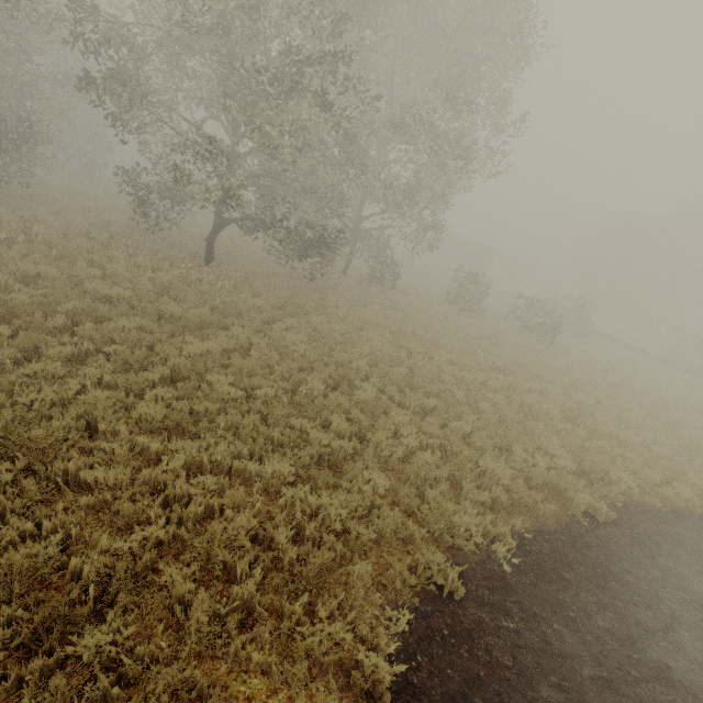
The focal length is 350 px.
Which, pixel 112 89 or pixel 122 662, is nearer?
pixel 122 662

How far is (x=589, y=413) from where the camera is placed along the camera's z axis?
13523 millimetres

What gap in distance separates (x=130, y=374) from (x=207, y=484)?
3.39 m

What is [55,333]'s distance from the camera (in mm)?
8281

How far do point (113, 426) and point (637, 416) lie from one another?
1724 centimetres

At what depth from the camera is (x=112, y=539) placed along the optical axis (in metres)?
4.11

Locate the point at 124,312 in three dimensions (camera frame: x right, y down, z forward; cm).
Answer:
(-641, -110, 993)

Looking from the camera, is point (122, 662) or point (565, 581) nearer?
point (122, 662)

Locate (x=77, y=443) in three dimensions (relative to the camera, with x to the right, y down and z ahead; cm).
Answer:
(-435, 146, 558)

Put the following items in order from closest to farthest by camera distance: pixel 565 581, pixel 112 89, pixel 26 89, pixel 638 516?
pixel 565 581
pixel 638 516
pixel 112 89
pixel 26 89

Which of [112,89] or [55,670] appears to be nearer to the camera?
[55,670]

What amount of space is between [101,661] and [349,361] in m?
8.95

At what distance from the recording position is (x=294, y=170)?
1733 centimetres

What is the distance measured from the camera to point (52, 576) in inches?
148

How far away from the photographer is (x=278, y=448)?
22.3 ft

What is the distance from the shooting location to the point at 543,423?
11.1 metres

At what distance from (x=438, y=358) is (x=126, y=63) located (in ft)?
47.5

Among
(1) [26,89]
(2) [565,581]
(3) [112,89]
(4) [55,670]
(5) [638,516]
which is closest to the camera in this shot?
(4) [55,670]

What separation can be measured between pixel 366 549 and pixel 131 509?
335cm

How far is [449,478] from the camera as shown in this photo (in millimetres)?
7465
